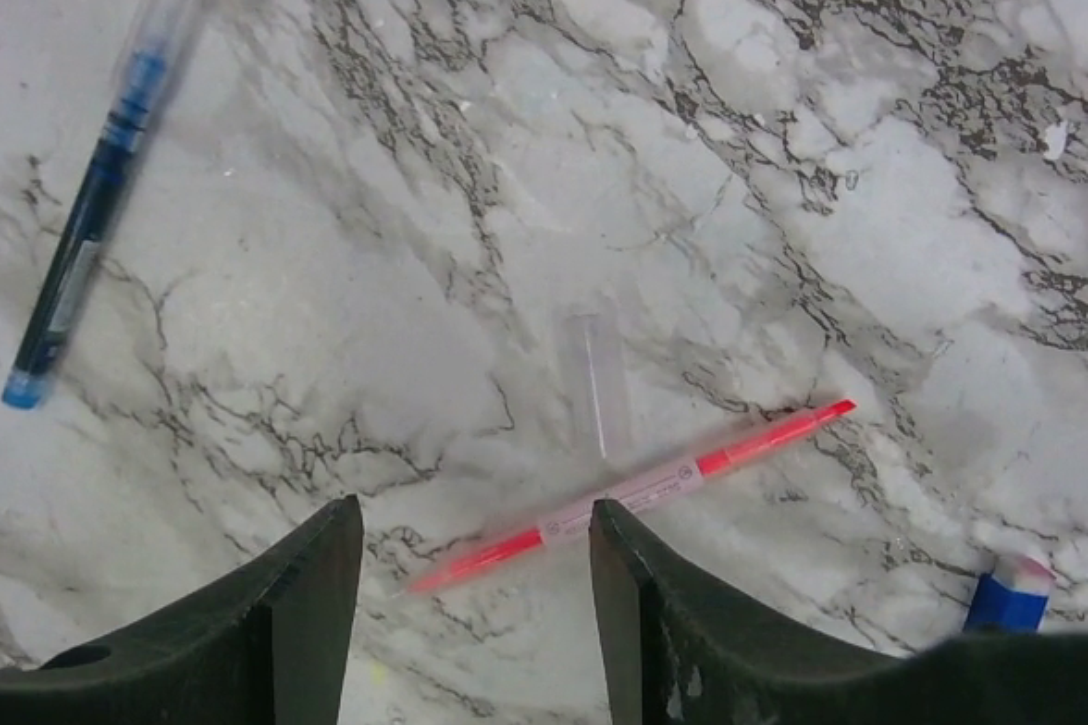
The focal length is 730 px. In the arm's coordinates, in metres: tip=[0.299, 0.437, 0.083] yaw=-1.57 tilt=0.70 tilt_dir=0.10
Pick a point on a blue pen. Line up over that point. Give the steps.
Blue pen: pixel (165, 24)
Spot straight below the gripper: (502, 446)
Offset right in the picture ≈ -0.090 m
Offset up in the picture ≈ 0.119 m
Picture right, in the arm's axes = (cos(yaw), sin(yaw)) = (cos(-1.57), sin(-1.57)) = (0.001, -1.000)
Picture up, in the arm's axes = (-sin(yaw), cos(yaw)) = (1.000, 0.001)
Move = offset right · picture right + offset up · picture up = -0.090 · (0.001, -1.000) + 0.119 · (1.000, 0.001) = (0.119, 0.090) m
New position = tip + move = (0.299, 0.437) + (0.119, 0.090) = (0.418, 0.527) m
Distance to move = √(0.119² + 0.090²) = 0.149 m
Lined up before moving (within 0.02 m)? 0.149 ≥ 0.02, so no
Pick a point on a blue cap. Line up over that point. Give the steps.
Blue cap: pixel (24, 387)
Spot straight below the gripper: (502, 446)
Offset right in the picture ≈ -0.143 m
Offset up in the picture ≈ 0.020 m
Picture right, in the arm's axes = (cos(yaw), sin(yaw)) = (cos(-1.57), sin(-1.57)) = (0.001, -1.000)
Picture up, in the arm's axes = (-sin(yaw), cos(yaw)) = (1.000, 0.001)
Move = offset right · picture right + offset up · picture up = -0.143 · (0.001, -1.000) + 0.020 · (1.000, 0.001) = (0.020, 0.143) m
New position = tip + move = (0.299, 0.437) + (0.020, 0.143) = (0.319, 0.580) m
Distance to move = √(0.020² + 0.143²) = 0.144 m
Lined up before moving (within 0.02 m)? 0.144 ≥ 0.02, so no
